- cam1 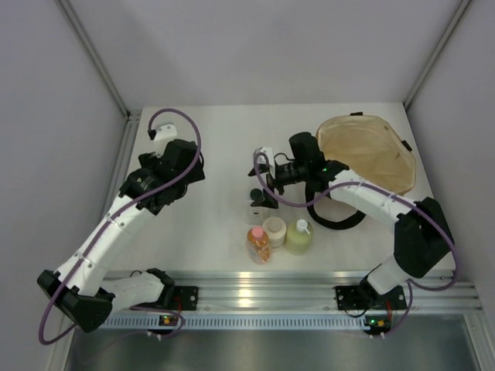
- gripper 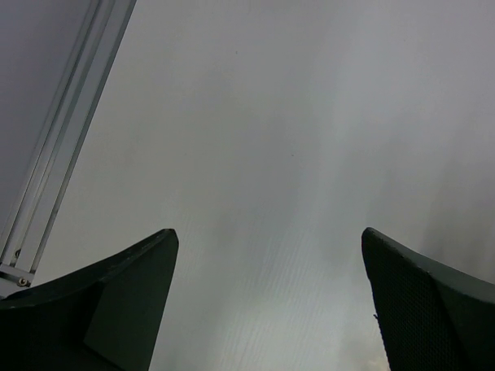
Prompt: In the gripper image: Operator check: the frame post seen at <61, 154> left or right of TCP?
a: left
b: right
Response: a

